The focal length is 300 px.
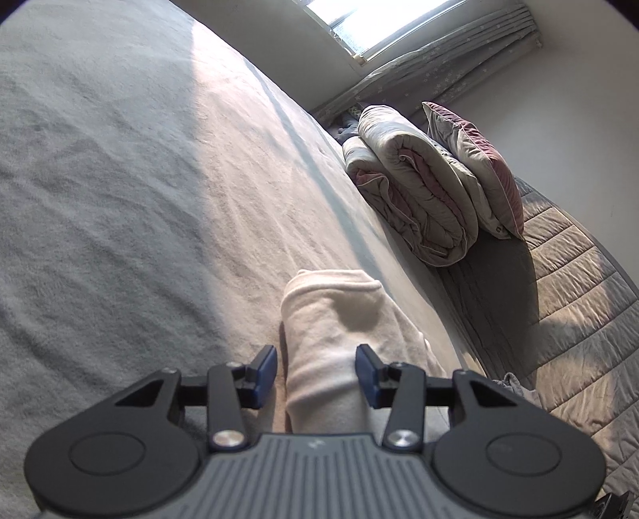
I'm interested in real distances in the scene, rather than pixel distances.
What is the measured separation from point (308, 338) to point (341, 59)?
2279 millimetres

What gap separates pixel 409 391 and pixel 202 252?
13.5 centimetres

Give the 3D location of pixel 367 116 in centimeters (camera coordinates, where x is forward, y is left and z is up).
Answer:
(103.3, -20.7, 64.8)

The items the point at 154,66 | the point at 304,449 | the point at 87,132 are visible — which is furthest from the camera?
the point at 154,66

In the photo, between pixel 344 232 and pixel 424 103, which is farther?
pixel 424 103

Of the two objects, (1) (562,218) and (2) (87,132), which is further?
(1) (562,218)

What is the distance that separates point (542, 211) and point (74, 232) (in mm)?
1378

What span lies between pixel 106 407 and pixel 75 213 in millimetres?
94

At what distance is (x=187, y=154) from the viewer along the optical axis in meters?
0.21

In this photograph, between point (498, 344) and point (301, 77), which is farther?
point (301, 77)

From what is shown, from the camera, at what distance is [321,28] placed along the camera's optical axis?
1.56 meters

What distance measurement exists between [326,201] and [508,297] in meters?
0.76

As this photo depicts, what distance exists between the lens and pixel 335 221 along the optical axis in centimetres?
42.3

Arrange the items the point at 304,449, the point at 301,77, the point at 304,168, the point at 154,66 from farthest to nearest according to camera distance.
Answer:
the point at 301,77 → the point at 304,168 → the point at 154,66 → the point at 304,449

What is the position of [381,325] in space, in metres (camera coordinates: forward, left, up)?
(0.185, -0.042, -0.028)

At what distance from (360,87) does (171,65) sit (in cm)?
182.8

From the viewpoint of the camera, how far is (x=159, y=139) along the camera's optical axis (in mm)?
190

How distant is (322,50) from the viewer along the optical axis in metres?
1.67

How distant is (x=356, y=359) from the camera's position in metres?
0.14

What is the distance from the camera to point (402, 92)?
1805 mm

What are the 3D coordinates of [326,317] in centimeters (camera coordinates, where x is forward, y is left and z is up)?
(16.6, -0.6, -2.0)

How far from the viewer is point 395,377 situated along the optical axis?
10.7cm

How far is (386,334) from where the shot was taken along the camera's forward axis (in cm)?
18.4
